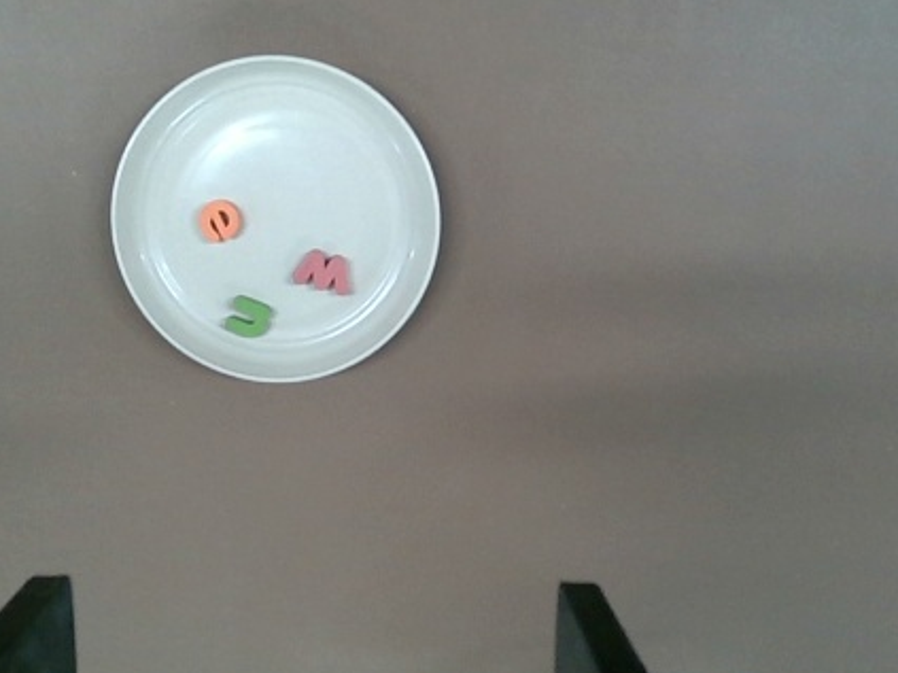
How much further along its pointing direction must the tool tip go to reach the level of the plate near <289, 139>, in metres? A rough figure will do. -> Ignoring sideways offset, the plate near <289, 139> is ahead of the fingertips along the tool axis by 0.36 m.
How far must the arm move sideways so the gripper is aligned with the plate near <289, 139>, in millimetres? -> Lining my fingers up with the plate near <289, 139> takes a sideways move of 39 mm left.
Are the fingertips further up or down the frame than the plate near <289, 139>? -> The fingertips are further down in the frame.
